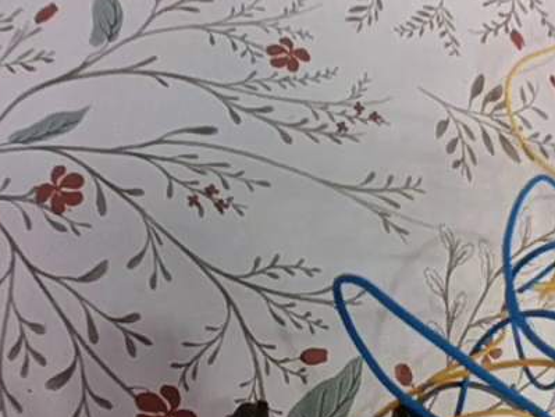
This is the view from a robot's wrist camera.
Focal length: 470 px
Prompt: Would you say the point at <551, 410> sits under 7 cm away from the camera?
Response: No.

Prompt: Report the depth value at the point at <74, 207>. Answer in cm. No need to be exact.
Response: 14 cm.

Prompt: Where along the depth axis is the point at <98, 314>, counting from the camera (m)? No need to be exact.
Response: 0.13 m.

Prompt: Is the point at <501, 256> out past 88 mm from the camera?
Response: Yes.

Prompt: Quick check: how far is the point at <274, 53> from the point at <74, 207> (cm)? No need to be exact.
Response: 9 cm.

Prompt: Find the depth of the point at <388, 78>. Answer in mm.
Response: 168 mm.

